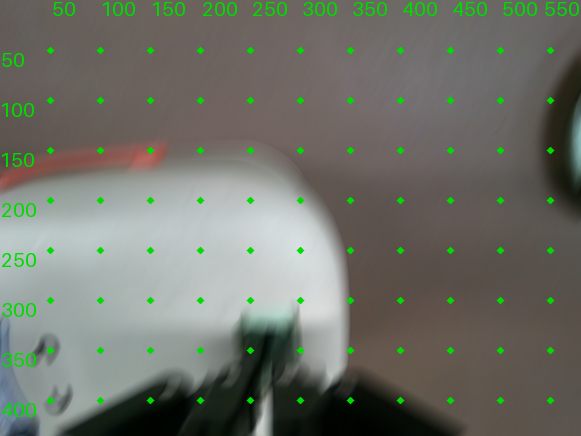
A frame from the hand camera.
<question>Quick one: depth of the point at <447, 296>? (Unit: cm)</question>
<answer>36.3</answer>
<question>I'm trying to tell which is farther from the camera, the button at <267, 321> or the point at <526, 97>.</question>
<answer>point at <526, 97></answer>
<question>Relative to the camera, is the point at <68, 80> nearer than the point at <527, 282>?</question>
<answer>yes</answer>
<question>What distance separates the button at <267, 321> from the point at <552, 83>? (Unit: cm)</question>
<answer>33.8</answer>
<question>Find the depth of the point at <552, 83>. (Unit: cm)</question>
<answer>31.3</answer>
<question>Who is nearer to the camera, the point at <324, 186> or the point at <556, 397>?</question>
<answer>point at <324, 186></answer>
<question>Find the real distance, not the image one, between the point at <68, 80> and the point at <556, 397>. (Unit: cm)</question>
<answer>60.6</answer>
